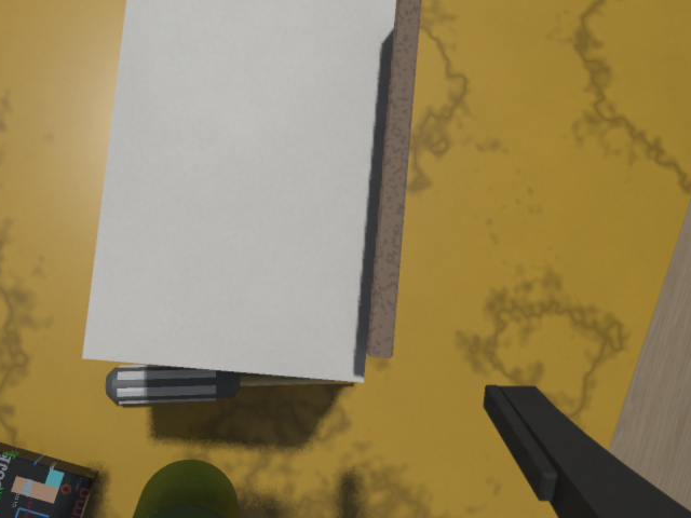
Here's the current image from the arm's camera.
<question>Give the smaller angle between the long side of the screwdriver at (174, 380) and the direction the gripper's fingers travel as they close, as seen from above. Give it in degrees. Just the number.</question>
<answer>1</answer>
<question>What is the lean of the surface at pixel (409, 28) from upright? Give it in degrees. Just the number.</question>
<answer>76</answer>
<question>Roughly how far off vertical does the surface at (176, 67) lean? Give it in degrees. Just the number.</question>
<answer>90</answer>
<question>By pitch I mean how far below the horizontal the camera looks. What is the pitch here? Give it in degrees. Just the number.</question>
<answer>77</answer>
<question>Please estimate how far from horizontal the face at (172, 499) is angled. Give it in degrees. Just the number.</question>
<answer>90</answer>
